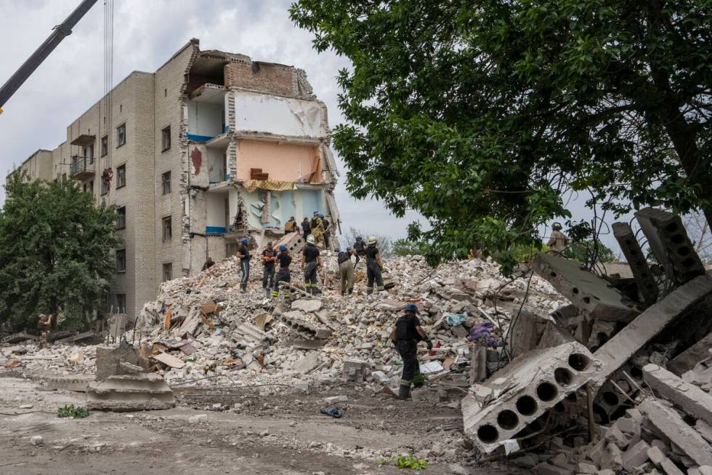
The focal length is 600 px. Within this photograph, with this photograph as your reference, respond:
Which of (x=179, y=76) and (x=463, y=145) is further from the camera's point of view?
(x=179, y=76)

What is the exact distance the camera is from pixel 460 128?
8.41 meters

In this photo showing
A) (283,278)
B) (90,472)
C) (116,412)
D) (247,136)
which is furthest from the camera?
(247,136)

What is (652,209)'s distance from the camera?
759 centimetres

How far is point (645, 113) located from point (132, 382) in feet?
28.5

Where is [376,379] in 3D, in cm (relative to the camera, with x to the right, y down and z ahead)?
(41, 281, 1191)

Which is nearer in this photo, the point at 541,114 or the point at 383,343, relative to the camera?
the point at 541,114

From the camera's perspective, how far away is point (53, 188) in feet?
94.4

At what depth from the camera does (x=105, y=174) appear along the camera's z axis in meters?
33.6

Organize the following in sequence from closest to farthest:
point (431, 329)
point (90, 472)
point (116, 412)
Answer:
point (90, 472), point (116, 412), point (431, 329)

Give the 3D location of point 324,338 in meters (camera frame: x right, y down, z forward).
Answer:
(-0.76, 2.42, 14.36)

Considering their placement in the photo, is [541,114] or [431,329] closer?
[541,114]

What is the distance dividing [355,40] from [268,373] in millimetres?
7553

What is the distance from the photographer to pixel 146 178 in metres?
31.0

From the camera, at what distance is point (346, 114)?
33.1ft

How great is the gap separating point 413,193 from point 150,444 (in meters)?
4.49

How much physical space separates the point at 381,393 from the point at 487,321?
11.8 ft

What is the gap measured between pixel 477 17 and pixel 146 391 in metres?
7.68

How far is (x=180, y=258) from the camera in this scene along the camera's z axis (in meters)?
28.1

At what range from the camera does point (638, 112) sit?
7.64m

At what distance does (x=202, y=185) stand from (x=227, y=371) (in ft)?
53.7

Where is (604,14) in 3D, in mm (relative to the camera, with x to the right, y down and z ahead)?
(2622, -2357, 6332)

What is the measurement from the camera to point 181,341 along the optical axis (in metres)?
15.9
